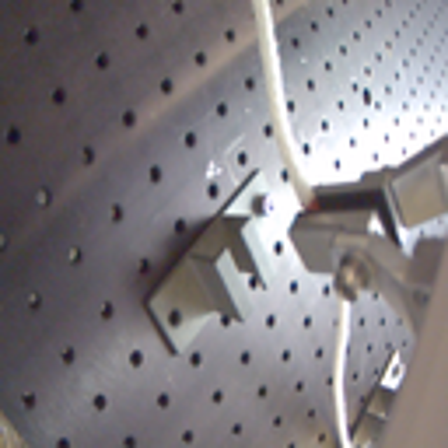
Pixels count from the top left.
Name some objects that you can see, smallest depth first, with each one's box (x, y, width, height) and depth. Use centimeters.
gray metal bracket: [147, 172, 129, 182], 18.1 cm
gray metal bracket: [354, 350, 52, 98], 28.4 cm

